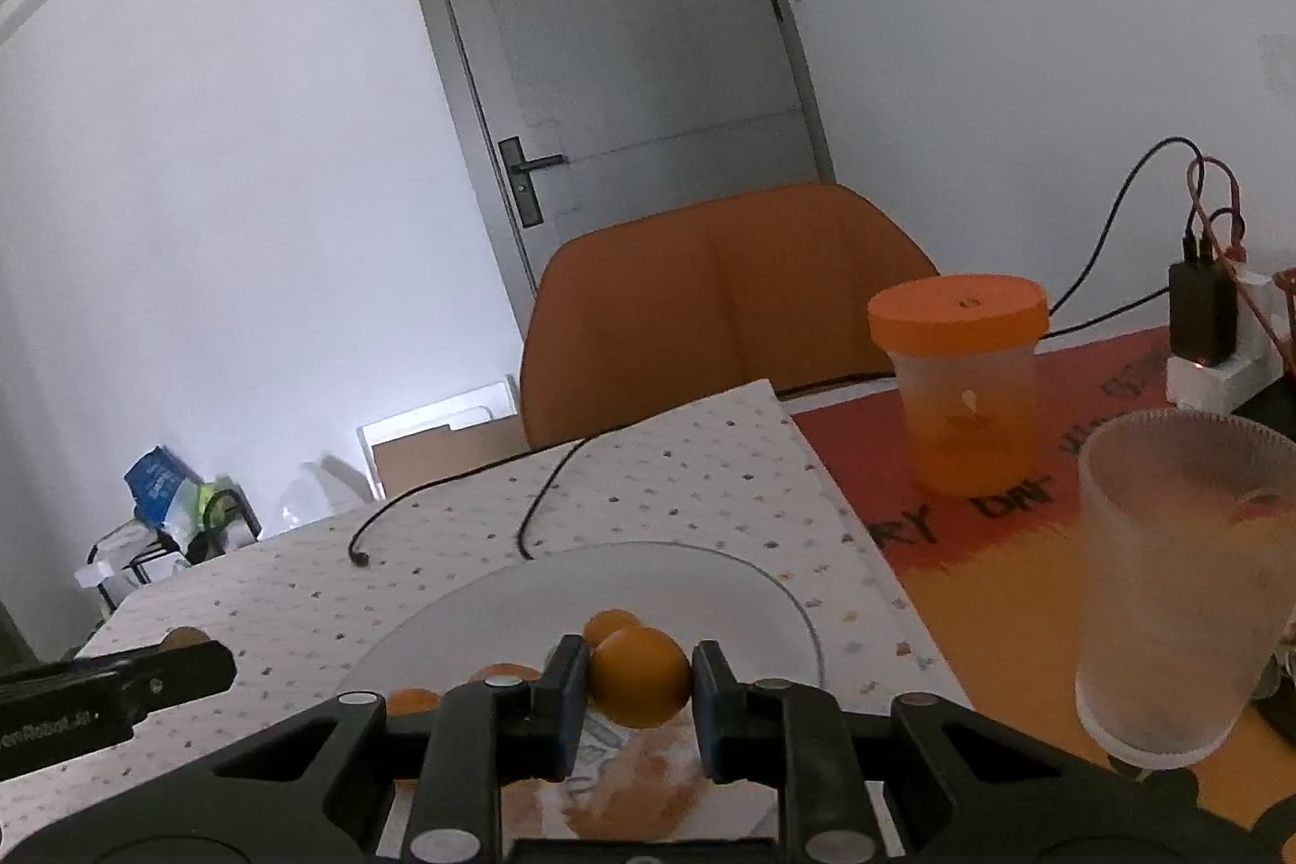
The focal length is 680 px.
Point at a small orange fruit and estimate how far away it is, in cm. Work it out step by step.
Location: (637, 667)
Opposite edges: (604, 712), (674, 642)
Apparent size = √((674 - 604)² + (712 - 642)²) = 99 px
True size ≈ 1.9 cm
Depth = focal length · true size / apparent size = 680 · 1.9 / 99 = 13.1 cm
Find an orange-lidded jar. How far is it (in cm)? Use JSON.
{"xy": [958, 337], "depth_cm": 29.7}
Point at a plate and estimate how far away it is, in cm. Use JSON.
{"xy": [698, 594], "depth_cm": 28.7}
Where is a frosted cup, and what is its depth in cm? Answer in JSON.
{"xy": [1204, 512], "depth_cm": 17.2}
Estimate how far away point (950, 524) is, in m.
0.329
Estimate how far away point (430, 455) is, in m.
1.716
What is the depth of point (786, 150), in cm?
151.6
